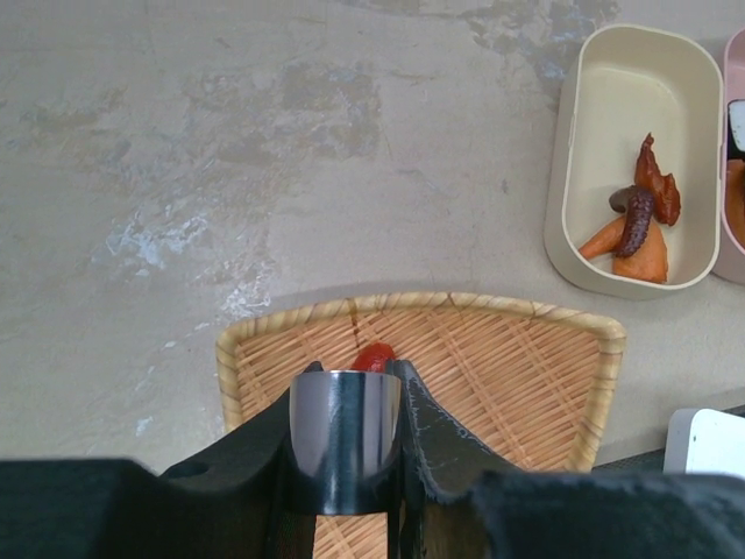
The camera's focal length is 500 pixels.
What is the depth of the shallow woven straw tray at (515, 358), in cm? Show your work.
True span ≈ 21.9 cm
Opposite edges: (217, 344), (611, 395)
Span in pixels = √((611 − 217)² + (395 − 344)²) = 397 px
Depth = focal length × true span ÷ span in pixels = 500 × 21.9 ÷ 397 = 27.6 cm
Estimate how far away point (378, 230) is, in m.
0.35
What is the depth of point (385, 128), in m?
0.37
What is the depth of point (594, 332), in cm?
27.2
